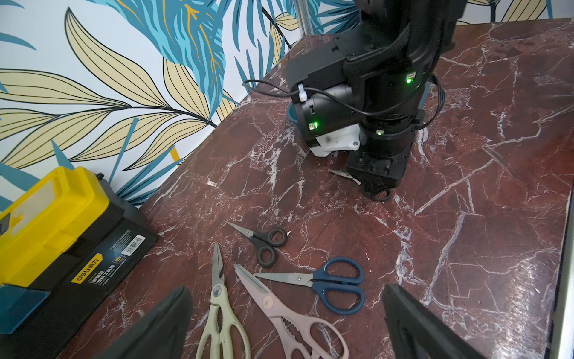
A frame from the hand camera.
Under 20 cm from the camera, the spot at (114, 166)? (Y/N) N
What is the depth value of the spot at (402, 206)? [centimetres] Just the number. 30.9
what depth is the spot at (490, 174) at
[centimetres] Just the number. 29.2
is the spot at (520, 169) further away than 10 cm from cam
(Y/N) Y
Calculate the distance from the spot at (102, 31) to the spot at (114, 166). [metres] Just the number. 0.274
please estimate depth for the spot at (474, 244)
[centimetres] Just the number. 25.4
